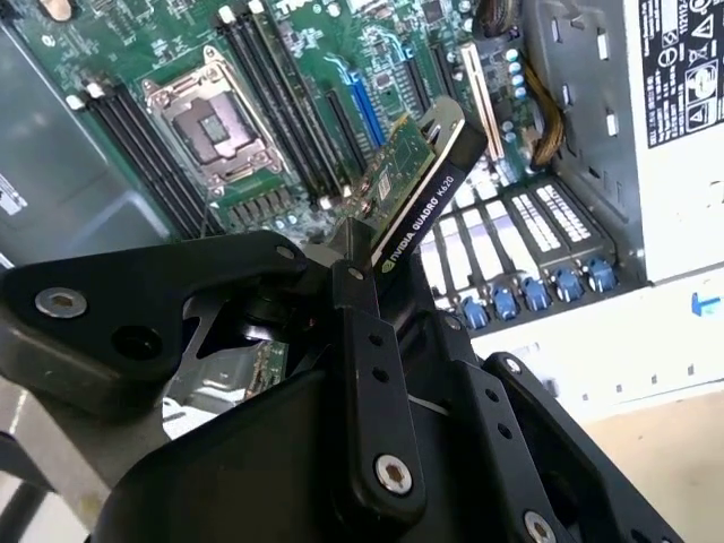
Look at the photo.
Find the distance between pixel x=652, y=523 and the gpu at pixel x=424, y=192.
Around 9.0 cm
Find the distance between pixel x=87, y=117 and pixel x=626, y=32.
Around 35.8 cm
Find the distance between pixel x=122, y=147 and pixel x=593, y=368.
Around 53.3 cm
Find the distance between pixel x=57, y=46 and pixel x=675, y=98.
Around 38.6 cm
